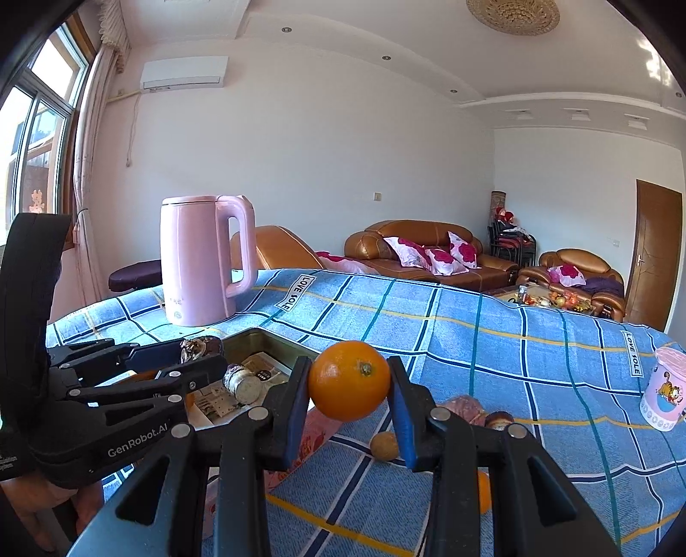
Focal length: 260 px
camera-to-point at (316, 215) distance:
2.451 m
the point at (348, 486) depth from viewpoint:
0.154 m
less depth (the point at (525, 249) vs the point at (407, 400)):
The point at (407, 400)
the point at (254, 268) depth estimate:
0.408 m
